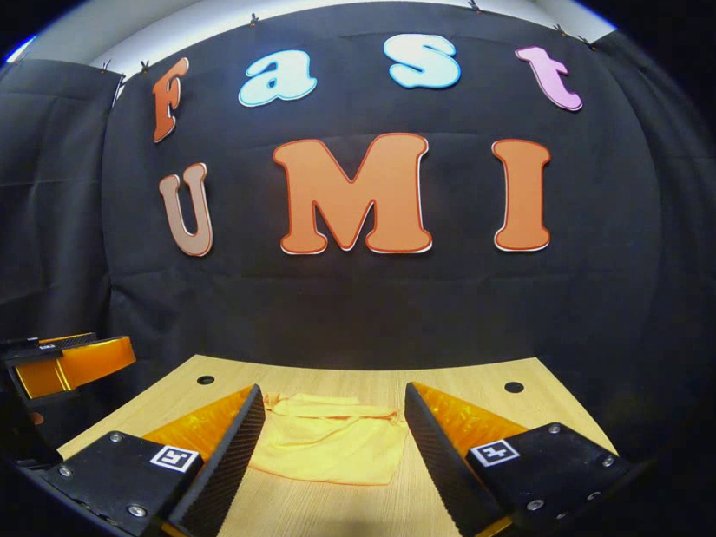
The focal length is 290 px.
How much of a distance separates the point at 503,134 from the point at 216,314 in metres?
0.981

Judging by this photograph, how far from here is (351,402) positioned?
22.74 inches

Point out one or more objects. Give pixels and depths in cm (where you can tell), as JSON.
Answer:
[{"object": "table", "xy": [325, 529]}, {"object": "shirt", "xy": [328, 447], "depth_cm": 41.5}]

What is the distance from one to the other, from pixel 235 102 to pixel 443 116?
559mm

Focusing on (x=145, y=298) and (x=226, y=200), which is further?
(x=145, y=298)

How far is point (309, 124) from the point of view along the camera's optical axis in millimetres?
588

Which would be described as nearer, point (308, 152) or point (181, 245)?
point (308, 152)

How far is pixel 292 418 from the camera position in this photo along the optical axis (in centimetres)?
50.5

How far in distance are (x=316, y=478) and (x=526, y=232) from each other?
0.712 meters

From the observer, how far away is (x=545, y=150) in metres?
0.515

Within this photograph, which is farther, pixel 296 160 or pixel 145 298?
pixel 145 298

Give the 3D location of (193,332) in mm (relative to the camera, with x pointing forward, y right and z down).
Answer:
(800, -547, 250)

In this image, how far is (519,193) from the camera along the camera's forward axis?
557 mm

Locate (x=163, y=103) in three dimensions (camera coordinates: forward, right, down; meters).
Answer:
(0.623, -0.651, -0.664)

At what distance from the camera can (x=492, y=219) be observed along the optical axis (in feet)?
1.925

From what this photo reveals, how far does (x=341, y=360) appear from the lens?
75.5 cm

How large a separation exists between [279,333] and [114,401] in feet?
2.717

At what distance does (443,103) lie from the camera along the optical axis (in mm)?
529
